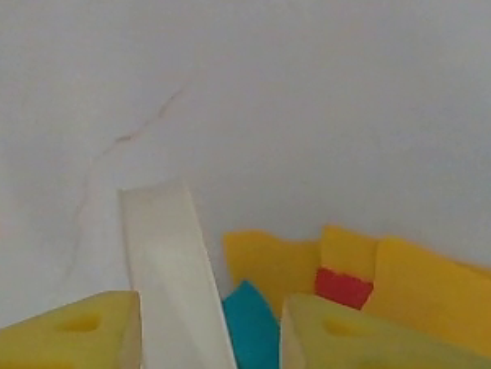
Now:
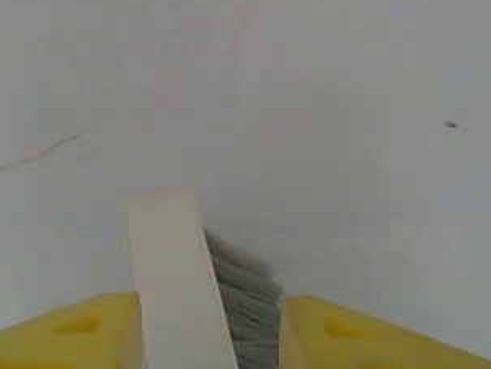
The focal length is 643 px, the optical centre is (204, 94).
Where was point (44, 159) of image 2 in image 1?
[162, 116]
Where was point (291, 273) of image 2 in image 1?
[392, 129]
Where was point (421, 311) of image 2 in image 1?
out of view
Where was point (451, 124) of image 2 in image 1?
out of view
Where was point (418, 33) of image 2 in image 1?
out of view
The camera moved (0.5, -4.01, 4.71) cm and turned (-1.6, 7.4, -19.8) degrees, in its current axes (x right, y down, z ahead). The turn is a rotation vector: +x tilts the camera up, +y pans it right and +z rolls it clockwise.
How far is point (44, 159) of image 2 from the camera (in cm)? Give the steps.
Match in image 1: (162, 116)
Lens distortion: small
With the camera's turn undone = (162, 116) rotated by (1.6, -7.4, 19.8) degrees = (77, 68)
Disparity in y = 68 - 159 = -91 px
Pixels from centre = 68 - 94 = -26 px
Depth = (focal length * move down - pixels from centre * move ahead) / disparity = (643 * (-4.01) - (-26) * 4.71) / (-91) = (-2578.43 - (-122.46)) / (-91) = -2455.97 / (-91) = 27.0 cm
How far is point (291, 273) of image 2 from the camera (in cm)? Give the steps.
Match in image 1: (392, 129)
Lens distortion: small
With the camera's turn undone = (392, 129) rotated by (1.6, -7.4, 19.8) degrees = (287, 156)
Disparity in y = 156 - 273 = -117 px
Pixels from centre = 156 - 94 = 62 px
Depth = (focal length * move down - pixels from centre * move ahead) / disparity = (643 * (-4.01) - 62 * 4.71) / (-117) = (-2578.43 - 292.02) / (-117) = -2870.45 / (-117) = 24.5 cm
